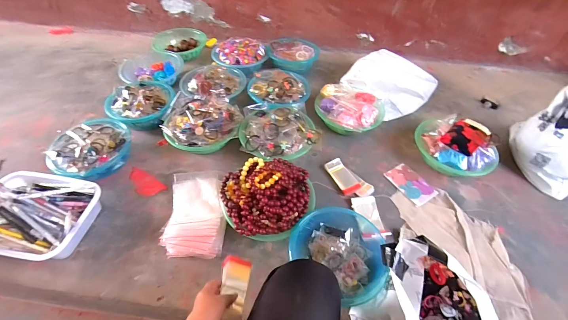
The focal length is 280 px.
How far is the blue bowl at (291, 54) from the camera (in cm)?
123.1
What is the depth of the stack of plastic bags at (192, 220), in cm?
74.6
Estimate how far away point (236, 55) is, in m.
1.150
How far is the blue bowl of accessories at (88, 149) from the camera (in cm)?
85.1
